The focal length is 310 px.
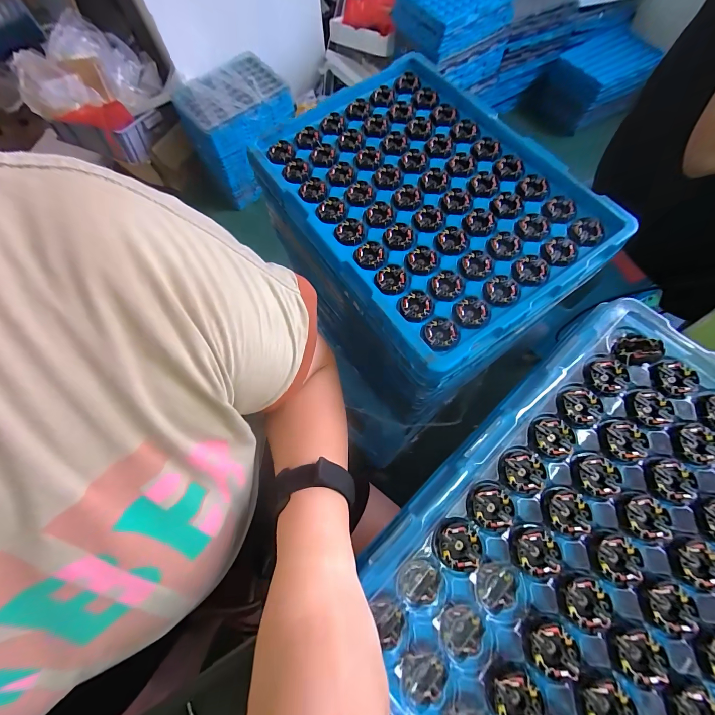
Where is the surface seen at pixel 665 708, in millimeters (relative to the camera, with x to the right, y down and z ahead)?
(192, 219, 191)

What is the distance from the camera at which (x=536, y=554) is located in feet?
0.735

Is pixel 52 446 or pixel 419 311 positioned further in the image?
pixel 419 311

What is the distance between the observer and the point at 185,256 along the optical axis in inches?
6.36

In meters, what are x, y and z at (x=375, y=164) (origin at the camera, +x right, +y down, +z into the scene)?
(0.022, -0.232, 0.368)

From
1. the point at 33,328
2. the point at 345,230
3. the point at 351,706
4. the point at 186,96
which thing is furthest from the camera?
the point at 186,96

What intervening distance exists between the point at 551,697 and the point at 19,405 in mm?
336

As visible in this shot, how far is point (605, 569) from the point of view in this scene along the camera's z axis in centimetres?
21.6

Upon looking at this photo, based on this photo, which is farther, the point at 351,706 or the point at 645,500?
the point at 645,500

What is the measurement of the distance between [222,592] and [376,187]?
25.57 inches

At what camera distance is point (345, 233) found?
336 mm

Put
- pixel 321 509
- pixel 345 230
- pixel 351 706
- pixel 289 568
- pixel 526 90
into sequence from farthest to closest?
pixel 526 90 → pixel 345 230 → pixel 321 509 → pixel 289 568 → pixel 351 706

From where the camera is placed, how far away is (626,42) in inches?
54.76

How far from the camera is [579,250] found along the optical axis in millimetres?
319

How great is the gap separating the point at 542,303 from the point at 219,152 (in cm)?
133.0

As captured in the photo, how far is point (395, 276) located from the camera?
1.038ft

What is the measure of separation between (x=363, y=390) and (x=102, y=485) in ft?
1.557

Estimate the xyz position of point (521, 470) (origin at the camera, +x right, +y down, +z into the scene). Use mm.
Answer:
(131, 91, 245)

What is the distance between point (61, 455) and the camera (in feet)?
0.458

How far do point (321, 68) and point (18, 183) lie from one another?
183.3 cm

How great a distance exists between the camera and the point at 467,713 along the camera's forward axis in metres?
0.202

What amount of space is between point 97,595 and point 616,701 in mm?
326

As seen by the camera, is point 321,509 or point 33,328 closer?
point 33,328
